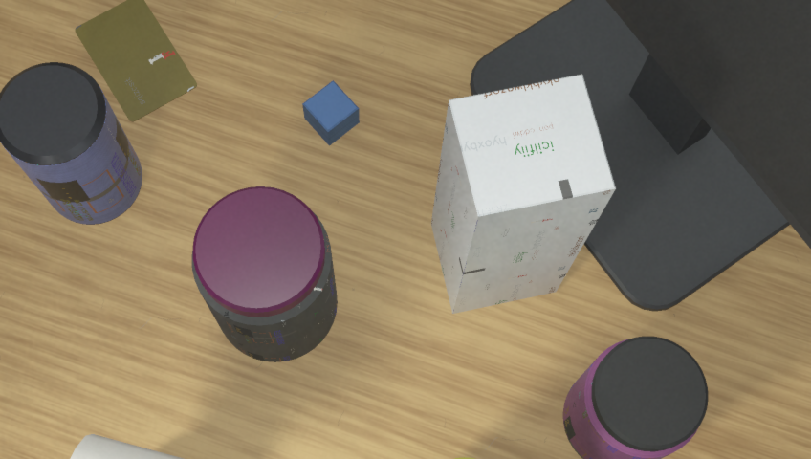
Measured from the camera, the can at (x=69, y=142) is 0.684 m away.
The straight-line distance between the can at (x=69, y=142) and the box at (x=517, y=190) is 0.272 m.
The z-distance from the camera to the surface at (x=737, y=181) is 0.807 m.
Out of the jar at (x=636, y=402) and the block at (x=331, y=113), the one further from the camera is the block.
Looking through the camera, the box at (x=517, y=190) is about 0.589 m away.
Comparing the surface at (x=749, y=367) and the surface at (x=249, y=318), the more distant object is the surface at (x=749, y=367).
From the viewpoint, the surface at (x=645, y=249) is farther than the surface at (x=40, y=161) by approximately 0.107 m.
